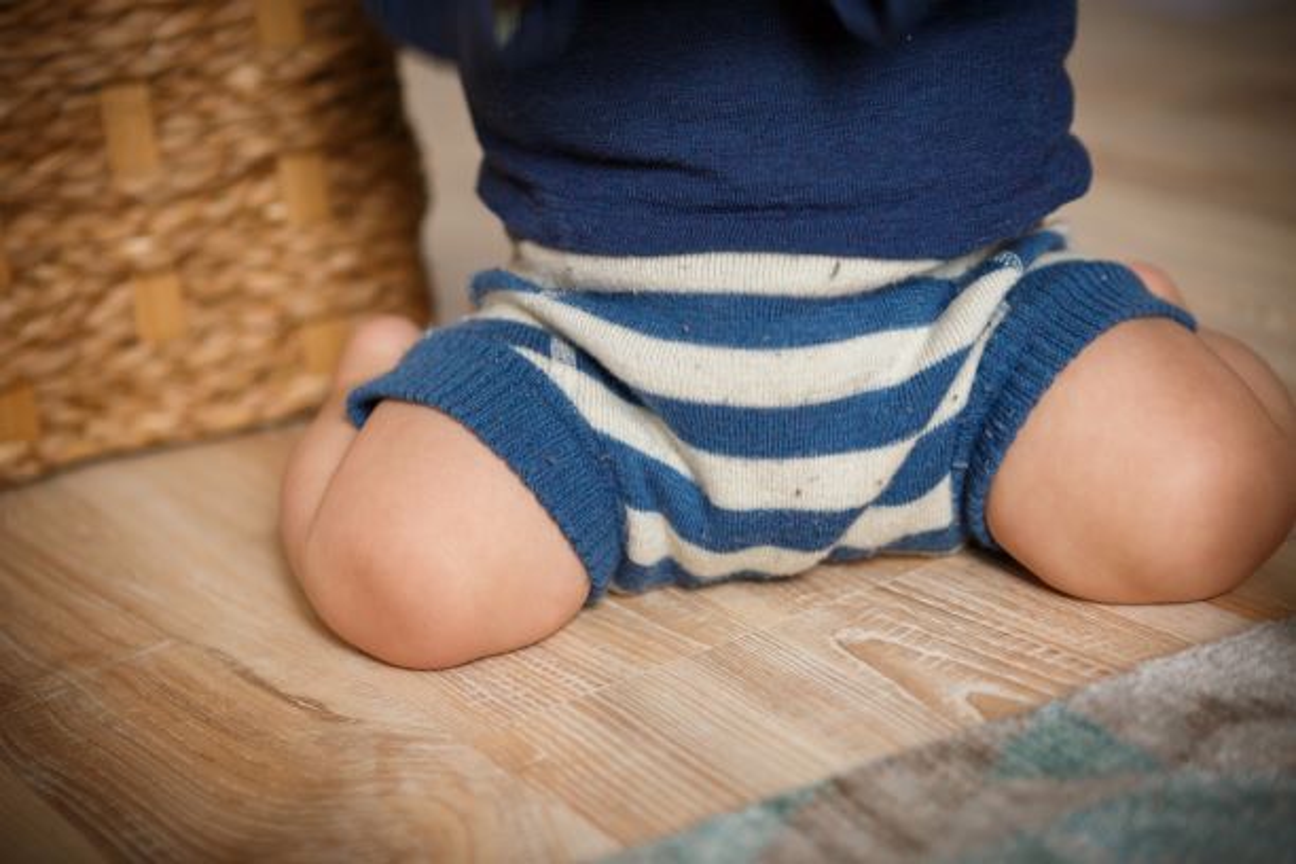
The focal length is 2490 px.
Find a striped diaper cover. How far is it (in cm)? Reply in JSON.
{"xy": [763, 394], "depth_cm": 75.4}
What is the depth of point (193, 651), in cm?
77.1
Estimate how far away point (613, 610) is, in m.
0.784
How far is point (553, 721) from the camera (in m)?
0.721
